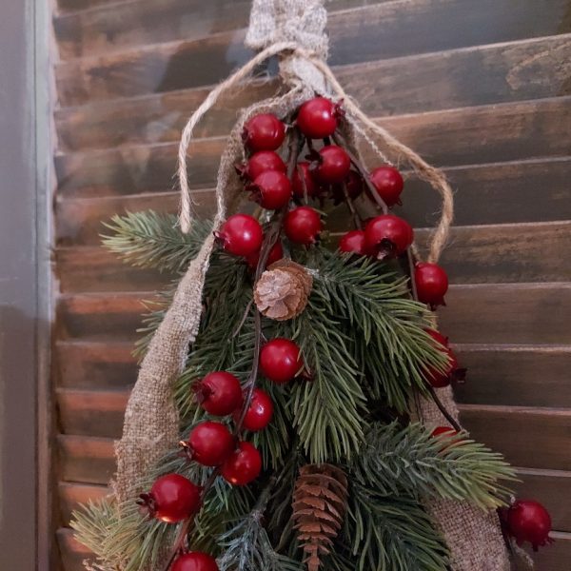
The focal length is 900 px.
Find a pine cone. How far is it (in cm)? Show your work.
Pixel: (283, 290)
Opposite edges: (265, 315), (301, 265)
Size in pixels = sqrt((301 - 265)**2 + (315 - 265)**2) = 62 px
Real size ~ 3.4 cm
Distance from the camera = focal length * real size / size in pixels = 900 * 3.4 / 62 = 49.4 cm
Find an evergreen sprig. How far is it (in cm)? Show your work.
Pixel: (432, 466)
Opposite edges: (362, 451), (512, 480)
Size in pixels = sqrt((512 - 362)**2 + (480 - 451)**2) = 153 px
Real size ~ 8.1 cm
Distance from the camera = focal length * real size / size in pixels = 900 * 8.1 / 153 = 47.6 cm
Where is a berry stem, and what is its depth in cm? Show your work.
Pixel: (361, 171)
Opposite edges: (335, 131), (387, 213)
Size in pixels = sqrt((387 - 335)**2 + (213 - 131)**2) = 97 px
Real size ~ 6.3 cm
Distance from the camera = focal length * real size / size in pixels = 900 * 6.3 / 97 = 58.5 cm
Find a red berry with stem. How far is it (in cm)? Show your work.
Pixel: (171, 499)
Opposite edges: (137, 502), (200, 494)
Size in pixels = sqrt((200 - 137)**2 + (502 - 494)**2) = 64 px
Real size ~ 3.1 cm
Distance from the camera = focal length * real size / size in pixels = 900 * 3.1 / 64 = 43.6 cm
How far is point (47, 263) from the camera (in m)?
0.740
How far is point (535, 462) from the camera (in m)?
0.594
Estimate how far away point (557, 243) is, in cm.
59.4
